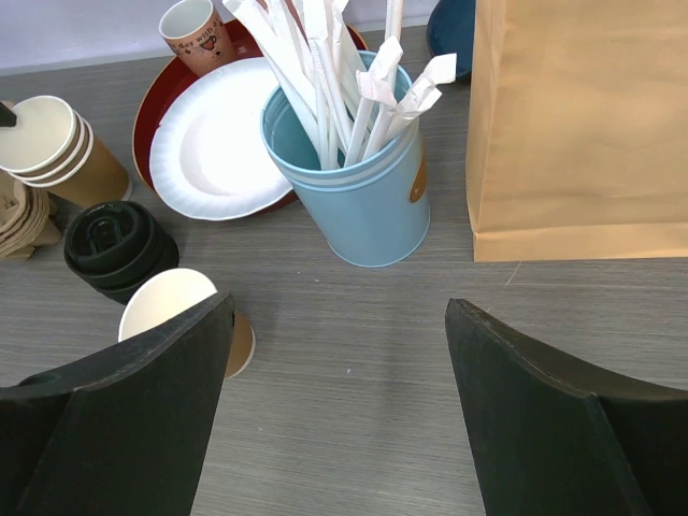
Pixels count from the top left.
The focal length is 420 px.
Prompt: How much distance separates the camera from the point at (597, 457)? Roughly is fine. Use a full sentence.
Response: Along the camera's viewing axis, the point at (597, 457) is 6 cm out.

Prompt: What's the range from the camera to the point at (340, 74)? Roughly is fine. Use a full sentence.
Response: The point at (340, 74) sits 26 cm from the camera.

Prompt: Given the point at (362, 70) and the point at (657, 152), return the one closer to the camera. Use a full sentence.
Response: Comparing the point at (362, 70) and the point at (657, 152), the smaller distance from the camera belongs to the point at (657, 152).

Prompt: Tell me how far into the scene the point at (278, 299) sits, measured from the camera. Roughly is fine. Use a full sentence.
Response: The point at (278, 299) has a depth from the camera of 41 cm.

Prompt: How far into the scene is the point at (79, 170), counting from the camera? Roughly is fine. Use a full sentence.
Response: The depth of the point at (79, 170) is 41 cm.

